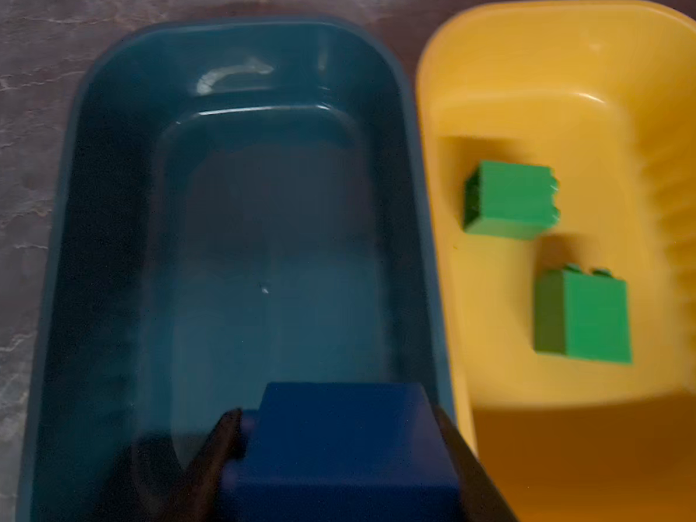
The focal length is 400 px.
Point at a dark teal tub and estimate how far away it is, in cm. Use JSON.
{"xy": [241, 249], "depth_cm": 23.3}
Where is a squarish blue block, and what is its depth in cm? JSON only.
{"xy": [342, 482], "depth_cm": 6.5}
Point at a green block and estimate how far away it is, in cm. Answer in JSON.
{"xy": [579, 302], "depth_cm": 19.5}
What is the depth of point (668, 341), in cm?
22.1
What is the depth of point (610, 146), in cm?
25.2
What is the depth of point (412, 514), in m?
0.066
